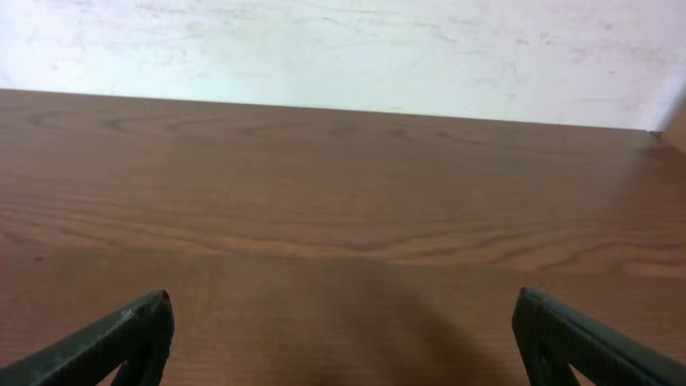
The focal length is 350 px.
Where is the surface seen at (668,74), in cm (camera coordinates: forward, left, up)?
(55.9, -53.2, 18.9)

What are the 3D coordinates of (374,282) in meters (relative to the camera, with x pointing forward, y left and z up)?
(0.298, -0.030, -0.078)

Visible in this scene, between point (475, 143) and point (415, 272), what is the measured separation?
29.7 centimetres

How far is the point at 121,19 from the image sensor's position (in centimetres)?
52.4

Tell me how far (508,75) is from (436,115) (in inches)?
5.01

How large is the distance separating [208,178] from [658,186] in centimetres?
58.5

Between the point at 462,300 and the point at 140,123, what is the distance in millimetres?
493

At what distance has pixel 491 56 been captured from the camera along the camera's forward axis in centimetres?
54.7

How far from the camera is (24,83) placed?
583mm

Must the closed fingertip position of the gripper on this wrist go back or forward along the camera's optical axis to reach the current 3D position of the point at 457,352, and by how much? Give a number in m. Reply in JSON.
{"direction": "forward", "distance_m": 0.156}

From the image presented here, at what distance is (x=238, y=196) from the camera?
38.4 cm

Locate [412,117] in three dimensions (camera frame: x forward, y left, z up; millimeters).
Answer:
(592, -123, 126)

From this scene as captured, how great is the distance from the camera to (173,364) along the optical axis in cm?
23.0

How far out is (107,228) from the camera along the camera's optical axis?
0.329 meters

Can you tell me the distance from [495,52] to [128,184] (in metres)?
0.550

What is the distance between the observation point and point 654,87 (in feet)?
1.871

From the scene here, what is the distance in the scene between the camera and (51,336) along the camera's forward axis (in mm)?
240

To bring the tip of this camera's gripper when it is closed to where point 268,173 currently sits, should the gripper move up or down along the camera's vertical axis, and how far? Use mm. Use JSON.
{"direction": "up", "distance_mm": 57}

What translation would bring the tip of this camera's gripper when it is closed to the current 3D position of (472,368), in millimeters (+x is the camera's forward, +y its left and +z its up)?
(146, -92, -88)

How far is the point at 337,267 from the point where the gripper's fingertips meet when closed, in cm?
21.6

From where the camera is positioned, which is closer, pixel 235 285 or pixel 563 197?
pixel 235 285

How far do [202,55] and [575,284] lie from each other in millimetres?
578

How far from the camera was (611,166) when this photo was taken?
49.8cm

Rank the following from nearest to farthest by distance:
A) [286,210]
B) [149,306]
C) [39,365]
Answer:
[39,365]
[149,306]
[286,210]

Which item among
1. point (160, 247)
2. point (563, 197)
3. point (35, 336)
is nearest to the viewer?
point (35, 336)

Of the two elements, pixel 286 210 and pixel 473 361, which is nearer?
pixel 473 361

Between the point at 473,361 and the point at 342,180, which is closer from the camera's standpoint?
the point at 473,361
